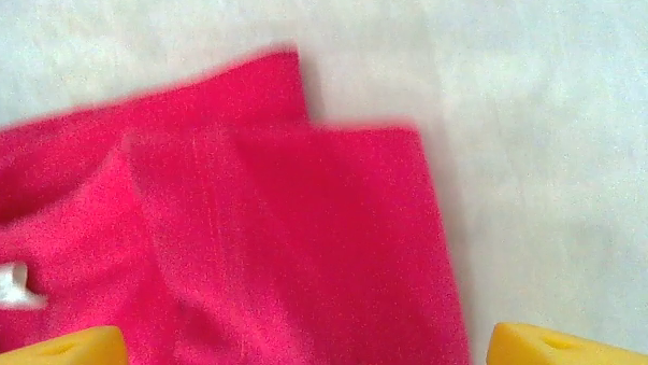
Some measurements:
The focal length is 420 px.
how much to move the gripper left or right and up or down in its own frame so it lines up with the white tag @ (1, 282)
It's 10.6 centimeters left and 2.2 centimeters down in the gripper's frame.
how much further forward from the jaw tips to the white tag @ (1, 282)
Around 4.8 centimeters to go.
